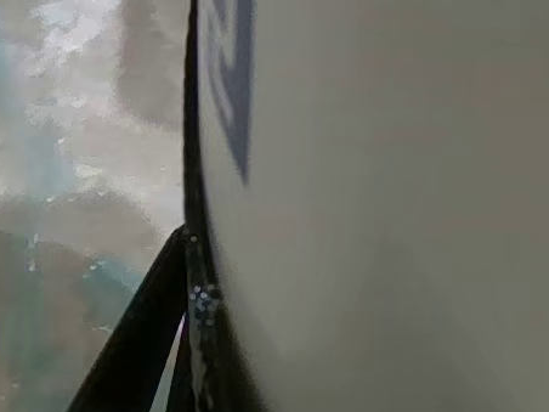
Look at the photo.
[request] Less than 7.9 in from the camera: is that where the surface at (x=29, y=291) is? Yes or no?
[reply] No
[request] how far away is the surface at (x=58, y=38) from the camera in this shot
[inches]
[reply] 13.1 in
[request] Which is farther from the spot the photo was taken from, the surface at (x=32, y=236) or the surface at (x=164, y=20)?
[reply] The surface at (x=164, y=20)
[request] The surface at (x=135, y=202) is how far from the surface at (x=164, y=20) (inches)?
[reply] 3.5 in
[request] I want to know how far the surface at (x=156, y=135) is from the camera. [inches]
[reply] 12.7 in
[request] If I'm looking through this camera, how far away is the surface at (x=135, y=202) (inches)?
[reply] 12.2 in
[request] How far are the surface at (x=58, y=38) and the surface at (x=29, y=291) from each other (inches)?
[reply] 4.3 in
